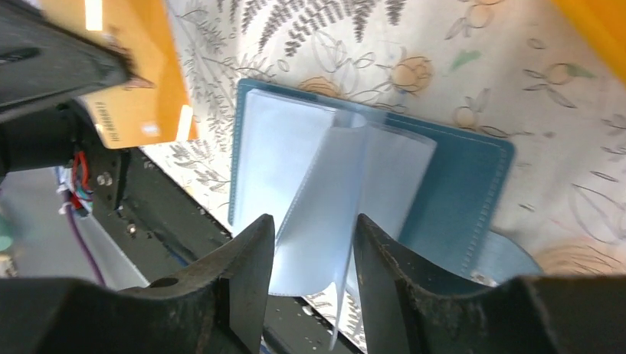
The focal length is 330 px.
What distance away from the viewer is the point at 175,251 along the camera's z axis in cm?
29.4

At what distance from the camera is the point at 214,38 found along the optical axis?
22.4cm

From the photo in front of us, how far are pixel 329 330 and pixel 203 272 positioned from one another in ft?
0.51

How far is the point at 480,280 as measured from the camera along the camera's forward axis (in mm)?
155

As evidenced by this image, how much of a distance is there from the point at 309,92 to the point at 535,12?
0.11 m

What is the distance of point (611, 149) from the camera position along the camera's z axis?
12.2 centimetres

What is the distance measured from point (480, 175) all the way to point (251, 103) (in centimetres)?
13.4

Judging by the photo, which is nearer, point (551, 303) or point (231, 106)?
point (551, 303)

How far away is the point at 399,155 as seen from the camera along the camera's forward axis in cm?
16.1

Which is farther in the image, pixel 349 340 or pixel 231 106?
pixel 231 106

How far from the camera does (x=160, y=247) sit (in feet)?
0.99

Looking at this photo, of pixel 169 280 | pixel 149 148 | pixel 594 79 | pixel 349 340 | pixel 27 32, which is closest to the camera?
pixel 169 280

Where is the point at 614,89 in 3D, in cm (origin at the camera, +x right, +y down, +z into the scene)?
(10.9, -3.2, 11.8)

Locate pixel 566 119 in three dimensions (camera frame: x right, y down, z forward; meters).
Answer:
(0.099, -0.022, 0.127)

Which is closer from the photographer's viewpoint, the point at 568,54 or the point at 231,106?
the point at 568,54

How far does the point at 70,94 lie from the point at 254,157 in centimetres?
10.0

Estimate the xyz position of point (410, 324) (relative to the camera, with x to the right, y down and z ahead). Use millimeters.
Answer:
(17, 26, 59)

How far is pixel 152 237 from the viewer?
1.006 ft

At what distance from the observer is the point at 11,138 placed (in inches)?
11.70

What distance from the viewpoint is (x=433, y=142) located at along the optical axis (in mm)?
154

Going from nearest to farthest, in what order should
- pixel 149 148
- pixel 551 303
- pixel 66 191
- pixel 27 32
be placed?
pixel 551 303, pixel 27 32, pixel 149 148, pixel 66 191

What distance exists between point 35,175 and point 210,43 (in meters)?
0.40

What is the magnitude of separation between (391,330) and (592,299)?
49 millimetres
